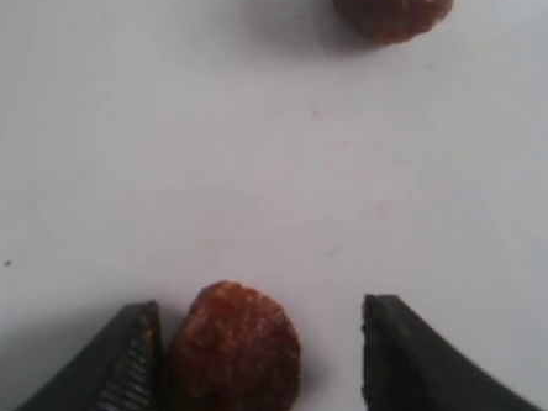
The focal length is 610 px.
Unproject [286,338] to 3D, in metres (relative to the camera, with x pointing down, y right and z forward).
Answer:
(0.026, 0.003, 0.122)

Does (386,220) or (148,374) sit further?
(386,220)

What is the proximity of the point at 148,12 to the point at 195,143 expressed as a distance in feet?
0.101

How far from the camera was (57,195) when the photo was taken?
0.420 feet

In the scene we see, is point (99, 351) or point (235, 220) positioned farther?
point (235, 220)

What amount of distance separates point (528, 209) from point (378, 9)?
0.059 meters

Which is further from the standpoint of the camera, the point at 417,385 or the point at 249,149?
the point at 249,149

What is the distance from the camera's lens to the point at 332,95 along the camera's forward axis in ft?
0.451

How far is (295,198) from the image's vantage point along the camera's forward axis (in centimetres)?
13.5

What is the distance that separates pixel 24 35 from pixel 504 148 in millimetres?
110

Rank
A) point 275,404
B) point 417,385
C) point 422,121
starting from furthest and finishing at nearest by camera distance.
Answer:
point 422,121
point 275,404
point 417,385

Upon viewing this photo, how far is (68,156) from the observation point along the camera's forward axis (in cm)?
12.9

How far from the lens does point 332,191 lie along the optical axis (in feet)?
0.448

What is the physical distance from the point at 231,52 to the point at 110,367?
7.4 cm

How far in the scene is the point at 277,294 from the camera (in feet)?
0.439

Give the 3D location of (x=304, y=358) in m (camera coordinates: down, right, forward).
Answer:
(0.033, 0.007, 0.134)

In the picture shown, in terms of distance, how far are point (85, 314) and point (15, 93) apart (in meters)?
0.049

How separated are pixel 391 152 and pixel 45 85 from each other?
78 millimetres

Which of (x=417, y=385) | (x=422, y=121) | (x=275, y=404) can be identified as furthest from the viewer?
(x=422, y=121)

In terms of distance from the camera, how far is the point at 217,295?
0.123m

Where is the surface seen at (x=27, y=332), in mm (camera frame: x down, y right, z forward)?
(26, -51, 126)

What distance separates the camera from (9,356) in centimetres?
12.5

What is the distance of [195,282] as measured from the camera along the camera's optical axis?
131 millimetres
